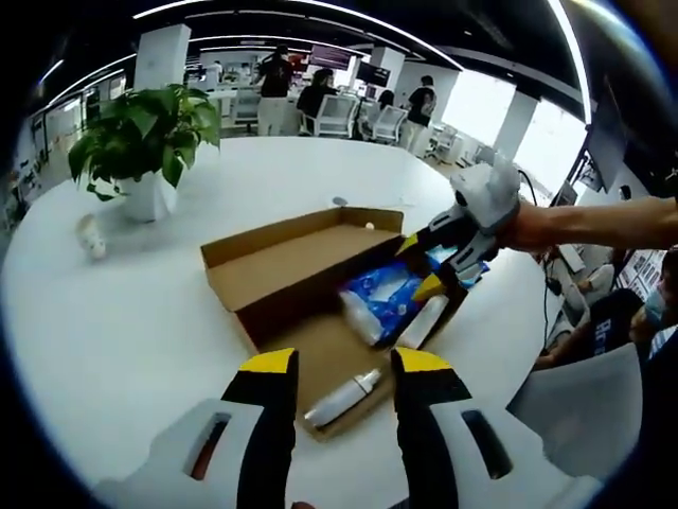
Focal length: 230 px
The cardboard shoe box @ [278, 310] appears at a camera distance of 26cm.
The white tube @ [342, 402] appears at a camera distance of 22cm.
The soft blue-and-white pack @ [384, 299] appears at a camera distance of 31cm.
